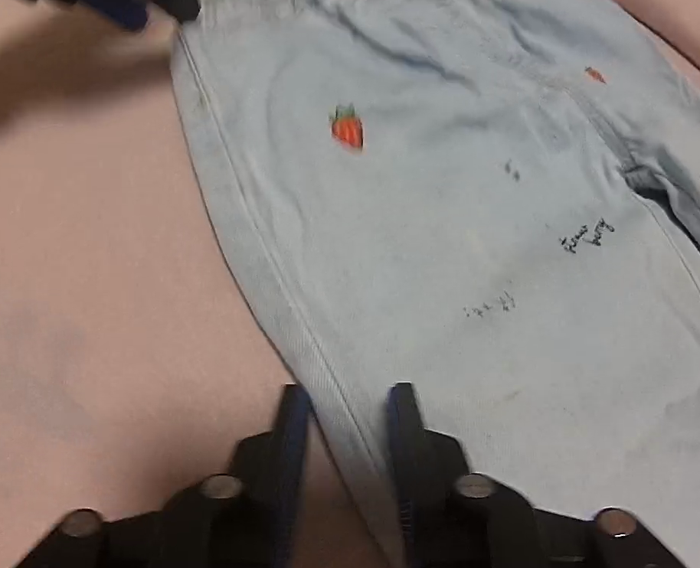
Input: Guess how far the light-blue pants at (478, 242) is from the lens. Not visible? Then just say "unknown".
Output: 0.167 meters
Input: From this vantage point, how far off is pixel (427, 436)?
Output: 0.098 meters
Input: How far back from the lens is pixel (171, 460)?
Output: 0.118 meters
